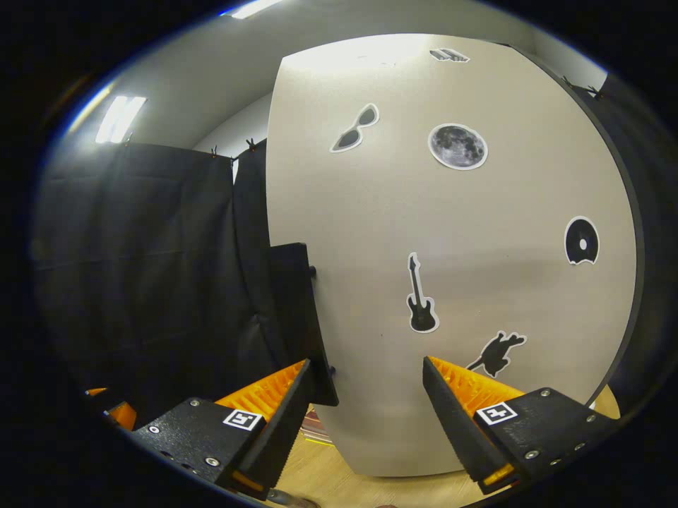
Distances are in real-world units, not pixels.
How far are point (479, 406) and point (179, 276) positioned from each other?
42.67 inches

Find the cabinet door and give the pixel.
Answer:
(461, 281)

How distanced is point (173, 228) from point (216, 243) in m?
0.28

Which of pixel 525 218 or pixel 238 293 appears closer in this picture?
pixel 525 218

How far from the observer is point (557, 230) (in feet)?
0.38

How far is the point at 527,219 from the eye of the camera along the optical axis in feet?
0.42

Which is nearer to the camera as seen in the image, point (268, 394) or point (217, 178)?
point (268, 394)

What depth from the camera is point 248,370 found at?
2.428 feet

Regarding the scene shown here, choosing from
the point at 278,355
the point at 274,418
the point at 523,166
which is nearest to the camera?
the point at 274,418

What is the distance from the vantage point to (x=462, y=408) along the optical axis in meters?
0.07

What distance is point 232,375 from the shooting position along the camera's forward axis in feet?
2.54

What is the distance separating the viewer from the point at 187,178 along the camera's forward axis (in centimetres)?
85.9

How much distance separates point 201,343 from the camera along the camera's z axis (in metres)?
0.80

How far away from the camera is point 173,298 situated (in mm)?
812

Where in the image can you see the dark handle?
(302, 317)

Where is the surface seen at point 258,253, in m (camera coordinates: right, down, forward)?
(-0.287, -0.002, 0.765)

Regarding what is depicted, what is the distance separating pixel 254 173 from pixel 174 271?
607 mm

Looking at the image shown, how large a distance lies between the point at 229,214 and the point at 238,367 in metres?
0.71

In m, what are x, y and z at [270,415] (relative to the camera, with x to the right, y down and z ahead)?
(-0.035, 0.085, 0.077)
